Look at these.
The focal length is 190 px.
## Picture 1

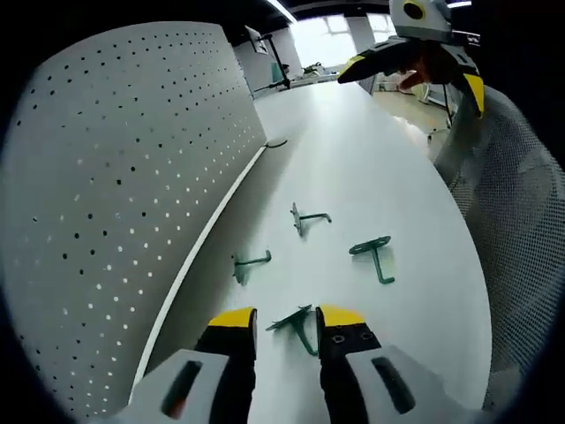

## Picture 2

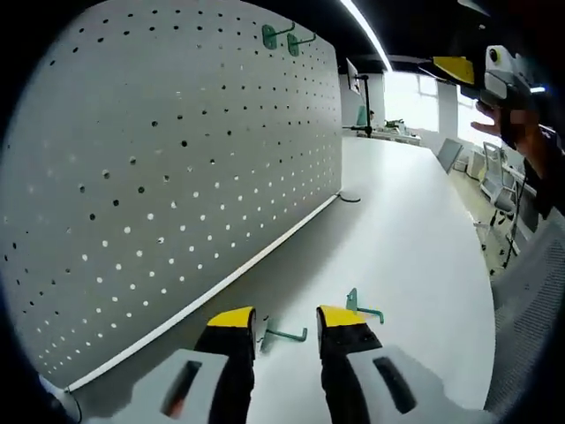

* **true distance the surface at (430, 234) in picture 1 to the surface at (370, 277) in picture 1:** 9.1 centimeters.
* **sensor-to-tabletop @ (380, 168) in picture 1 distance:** 26.7 centimeters.
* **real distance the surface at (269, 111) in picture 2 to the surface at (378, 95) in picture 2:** 573.7 centimeters.
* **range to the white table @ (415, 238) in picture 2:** 26.7 centimeters.
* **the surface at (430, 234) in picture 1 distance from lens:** 16.3 centimeters.
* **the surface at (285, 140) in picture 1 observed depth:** 45.5 centimeters.
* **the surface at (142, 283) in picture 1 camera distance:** 16.6 centimeters.
